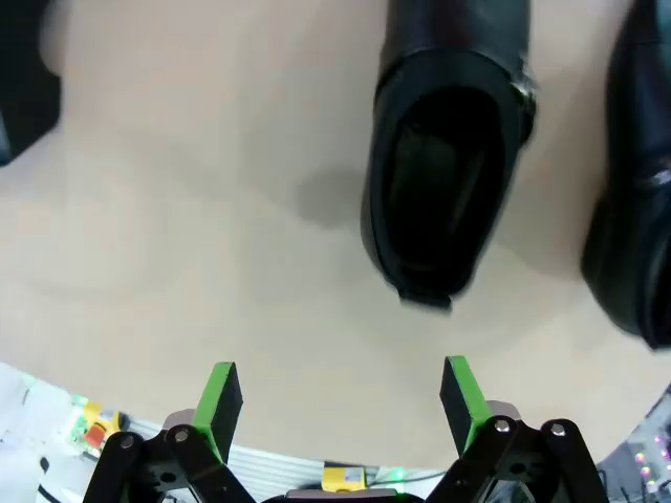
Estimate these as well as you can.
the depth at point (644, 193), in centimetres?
17.9 cm
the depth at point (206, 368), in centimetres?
35.5 cm
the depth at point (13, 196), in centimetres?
28.0 cm
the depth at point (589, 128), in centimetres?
21.7 cm
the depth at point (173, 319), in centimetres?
32.8 cm
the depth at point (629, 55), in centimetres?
17.2 cm
